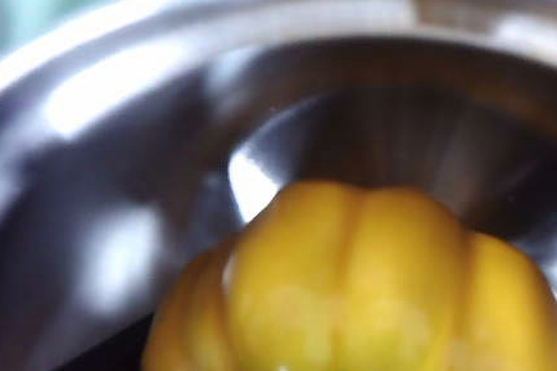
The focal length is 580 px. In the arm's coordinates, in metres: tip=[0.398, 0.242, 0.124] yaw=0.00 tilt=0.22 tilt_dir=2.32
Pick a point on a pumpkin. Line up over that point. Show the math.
Pumpkin: at (365, 358)
Where the gripper would land: (366, 328)
Gap right in the image ≈ 0.006 m
Gap up in the image ≈ 0.019 m (measured in the arm's xy plane; from this camera angle, the point appears below the landing spot)
Image right, in the arm's axes = (cos(yaw), sin(yaw)) = (cos(0.00), sin(0.00)) = (1.000, 0.000)
Image up, in the arm's axes = (-sin(yaw), cos(yaw)) = (0.000, 1.000)
Move = gap right × image right + gap up × image up = 0.006 × (1.000, 0.000) + 0.019 × (0.000, 1.000) = (0.006, 0.019) m
Goal = tip + move = (0.398, 0.242) + (0.006, 0.019) = (0.404, 0.261) m
Distance to move = √(0.006² + 0.019²) = 0.01992 m
Lined up before the move (within 0.02 m)? 0.01992 < 0.02, so yes
